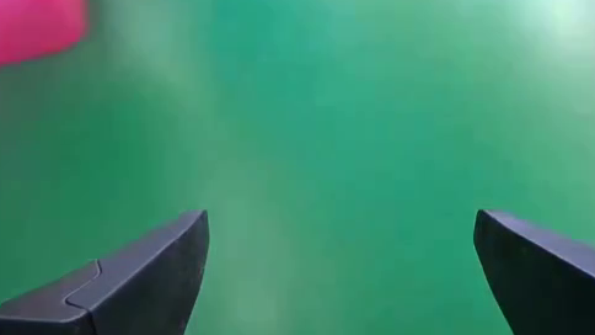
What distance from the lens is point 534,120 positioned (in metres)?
0.272

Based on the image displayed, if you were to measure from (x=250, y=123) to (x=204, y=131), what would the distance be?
32mm

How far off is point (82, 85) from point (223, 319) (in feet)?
0.696

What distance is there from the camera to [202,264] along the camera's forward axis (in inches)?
4.04

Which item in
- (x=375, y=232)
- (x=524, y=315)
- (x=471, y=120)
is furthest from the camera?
(x=471, y=120)

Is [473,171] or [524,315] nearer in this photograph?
[524,315]

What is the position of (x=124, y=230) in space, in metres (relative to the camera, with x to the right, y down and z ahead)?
(-0.108, 0.040, 0.254)

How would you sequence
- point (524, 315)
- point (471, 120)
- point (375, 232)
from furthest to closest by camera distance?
point (471, 120) > point (375, 232) > point (524, 315)

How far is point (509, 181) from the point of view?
0.826 feet

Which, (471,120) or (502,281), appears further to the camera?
(471,120)

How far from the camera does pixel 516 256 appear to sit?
8.6 cm

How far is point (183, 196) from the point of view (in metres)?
0.263

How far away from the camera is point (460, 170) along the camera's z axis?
0.847ft

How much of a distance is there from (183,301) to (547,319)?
0.078m

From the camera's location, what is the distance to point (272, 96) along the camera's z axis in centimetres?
29.6

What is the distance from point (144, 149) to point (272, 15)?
154mm

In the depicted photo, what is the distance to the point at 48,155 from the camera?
0.935ft

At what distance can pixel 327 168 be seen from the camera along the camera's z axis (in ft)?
0.870

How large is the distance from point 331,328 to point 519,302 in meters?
0.148

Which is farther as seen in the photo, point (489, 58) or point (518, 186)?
point (489, 58)

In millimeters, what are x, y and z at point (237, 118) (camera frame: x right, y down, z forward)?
(-42, -35, 289)

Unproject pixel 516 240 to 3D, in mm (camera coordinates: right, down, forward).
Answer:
(49, 16, 86)

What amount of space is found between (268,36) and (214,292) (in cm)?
20.2
